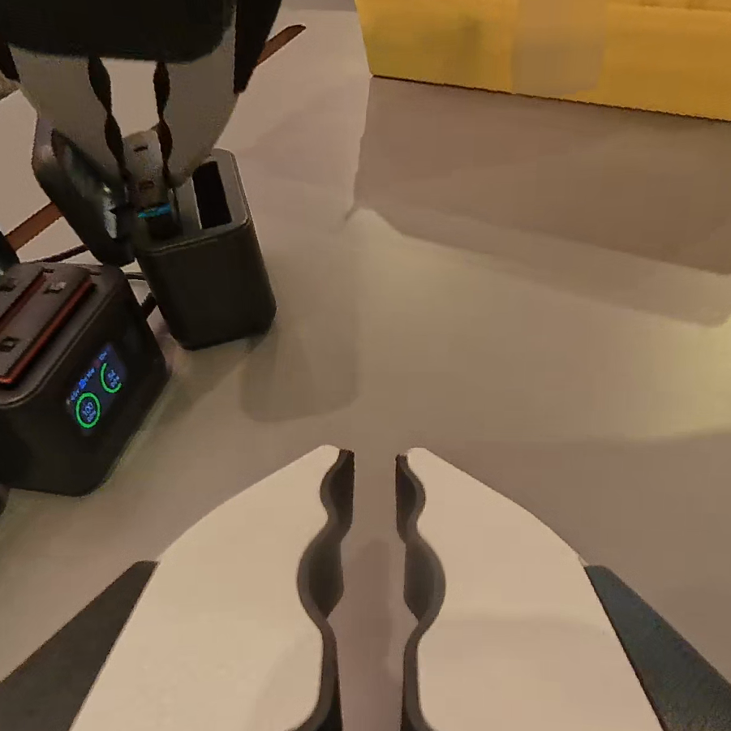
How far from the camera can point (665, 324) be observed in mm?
271

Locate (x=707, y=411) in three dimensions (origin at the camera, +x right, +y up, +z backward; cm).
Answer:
(12.3, -1.8, -23.3)

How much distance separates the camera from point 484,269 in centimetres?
31.4

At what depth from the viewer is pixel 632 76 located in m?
0.397

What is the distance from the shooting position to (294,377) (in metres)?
0.276

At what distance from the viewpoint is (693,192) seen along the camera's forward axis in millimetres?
339

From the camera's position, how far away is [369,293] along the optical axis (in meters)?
0.313

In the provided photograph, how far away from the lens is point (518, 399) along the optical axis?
25.0 cm

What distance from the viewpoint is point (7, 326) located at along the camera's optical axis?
22.8 centimetres

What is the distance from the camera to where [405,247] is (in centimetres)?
33.8
